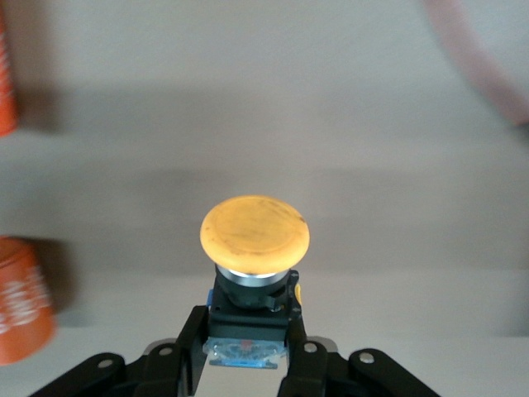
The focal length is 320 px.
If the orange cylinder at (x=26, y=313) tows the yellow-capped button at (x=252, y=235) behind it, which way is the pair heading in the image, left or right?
Left
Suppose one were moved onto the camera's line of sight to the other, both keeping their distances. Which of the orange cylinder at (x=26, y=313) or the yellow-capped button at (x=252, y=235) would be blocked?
The orange cylinder
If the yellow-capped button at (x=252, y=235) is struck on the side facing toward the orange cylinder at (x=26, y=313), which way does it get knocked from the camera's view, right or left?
Right
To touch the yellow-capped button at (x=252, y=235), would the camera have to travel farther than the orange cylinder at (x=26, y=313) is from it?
No
